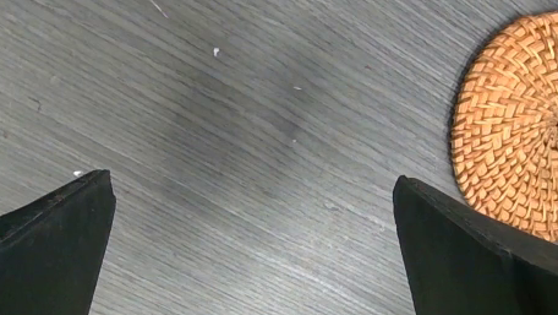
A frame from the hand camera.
**Question:** Please say distance from gripper finger tip until the wooden coaster at pixel (551, 124).
**Answer:** The straight-line distance between the gripper tips and the wooden coaster at pixel (551, 124) is 15.2 cm.

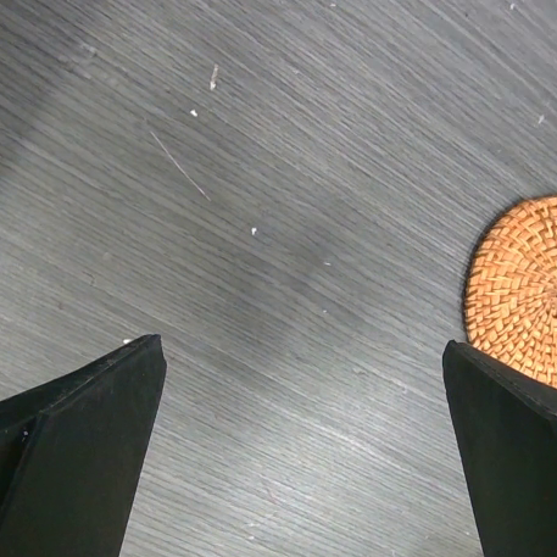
**Question:** Please say distance from gripper finger tip until the wooden coaster at pixel (555, 304).
**Answer:** The straight-line distance between the gripper tips and the wooden coaster at pixel (555, 304) is 16.0 cm.

